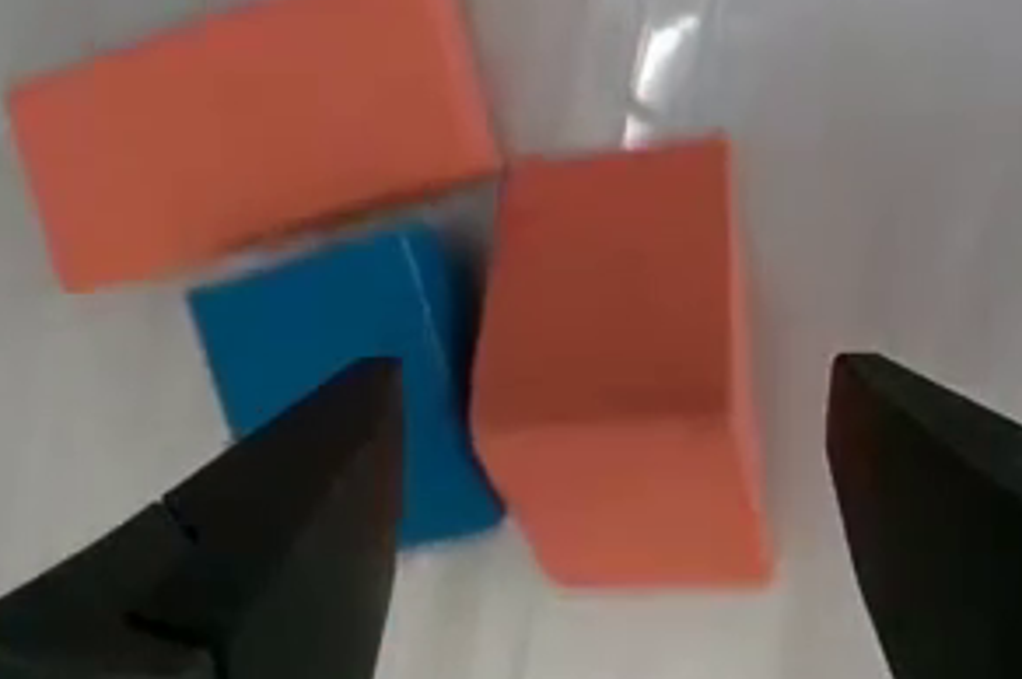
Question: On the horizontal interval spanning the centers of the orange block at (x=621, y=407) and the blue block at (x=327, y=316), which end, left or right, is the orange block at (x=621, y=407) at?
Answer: Right.

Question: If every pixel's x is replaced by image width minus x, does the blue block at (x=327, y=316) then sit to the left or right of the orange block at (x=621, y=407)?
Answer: Right.

